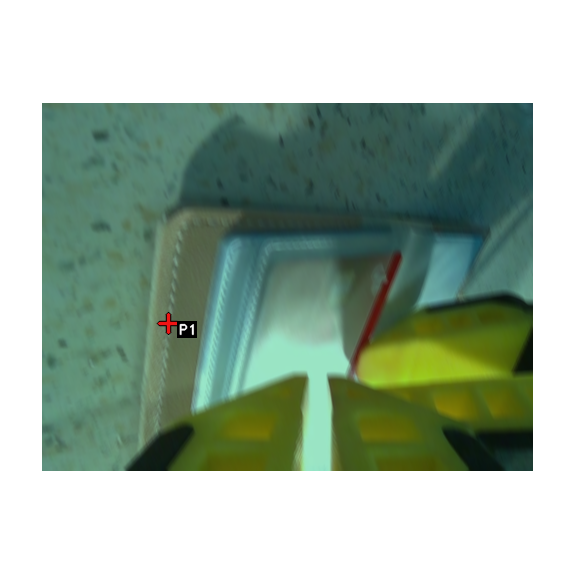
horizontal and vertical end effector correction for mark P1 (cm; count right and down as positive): -3, -3
